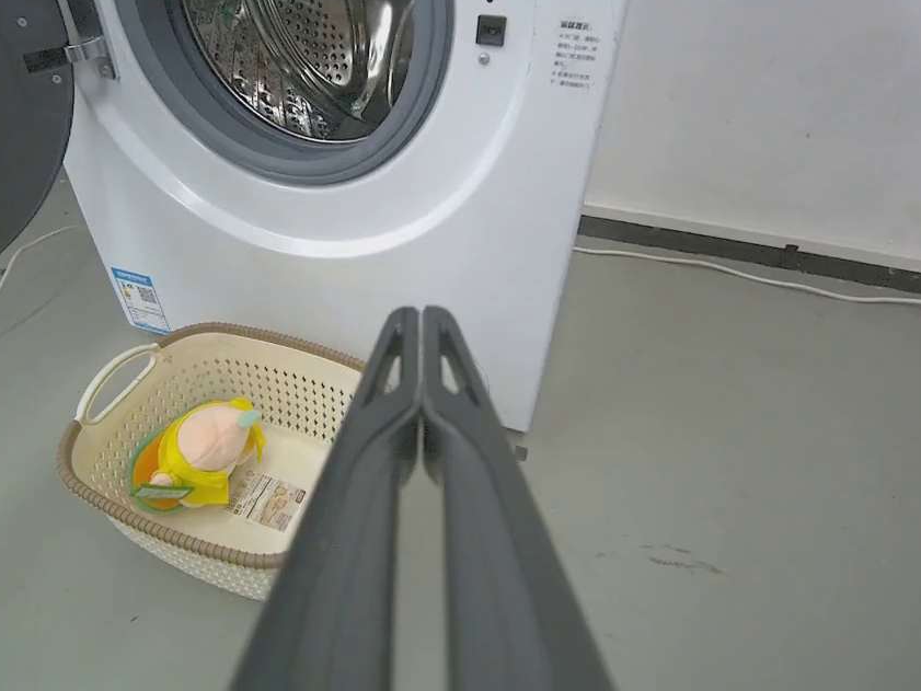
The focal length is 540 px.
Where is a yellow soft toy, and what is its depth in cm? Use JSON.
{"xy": [204, 446], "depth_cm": 52.5}
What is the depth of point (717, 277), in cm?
97.5
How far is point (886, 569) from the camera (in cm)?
55.5
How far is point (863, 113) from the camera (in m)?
0.81
